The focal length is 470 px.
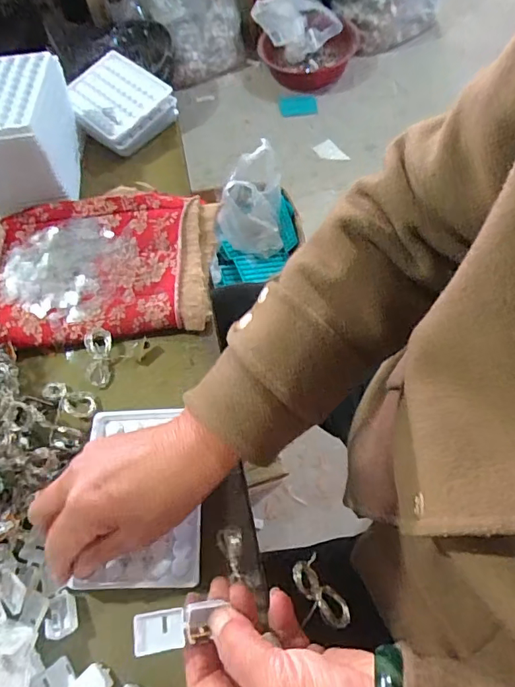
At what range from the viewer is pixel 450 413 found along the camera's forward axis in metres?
0.24

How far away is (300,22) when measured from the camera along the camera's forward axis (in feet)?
5.34

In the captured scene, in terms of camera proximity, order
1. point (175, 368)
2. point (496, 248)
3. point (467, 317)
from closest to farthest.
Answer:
1. point (496, 248)
2. point (467, 317)
3. point (175, 368)

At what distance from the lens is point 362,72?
5.642ft

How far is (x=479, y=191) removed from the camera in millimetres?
247

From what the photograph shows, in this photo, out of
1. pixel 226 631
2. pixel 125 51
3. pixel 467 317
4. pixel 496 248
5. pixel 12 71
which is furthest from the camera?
pixel 125 51

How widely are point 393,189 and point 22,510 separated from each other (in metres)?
0.35

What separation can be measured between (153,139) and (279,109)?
130.0cm

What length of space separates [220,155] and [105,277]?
123.2 cm

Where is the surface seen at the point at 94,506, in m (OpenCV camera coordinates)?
(-0.094, 0.094, 0.269)

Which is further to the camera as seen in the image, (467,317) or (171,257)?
(171,257)

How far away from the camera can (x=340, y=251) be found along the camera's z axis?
0.30m

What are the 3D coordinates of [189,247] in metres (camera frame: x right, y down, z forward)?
(-0.066, -0.094, 0.455)

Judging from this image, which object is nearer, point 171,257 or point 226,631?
point 226,631

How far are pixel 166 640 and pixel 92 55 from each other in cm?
191.3

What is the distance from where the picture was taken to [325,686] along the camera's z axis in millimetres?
219

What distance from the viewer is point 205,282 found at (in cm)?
43.5

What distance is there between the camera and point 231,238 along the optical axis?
3.211 feet

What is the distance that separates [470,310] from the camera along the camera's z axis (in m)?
0.21

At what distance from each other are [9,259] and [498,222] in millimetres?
440

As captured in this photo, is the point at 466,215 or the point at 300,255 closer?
the point at 466,215

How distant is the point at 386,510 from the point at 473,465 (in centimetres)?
17.4

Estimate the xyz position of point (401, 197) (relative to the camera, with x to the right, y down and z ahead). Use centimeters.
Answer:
(8.8, -8.9, 28.3)
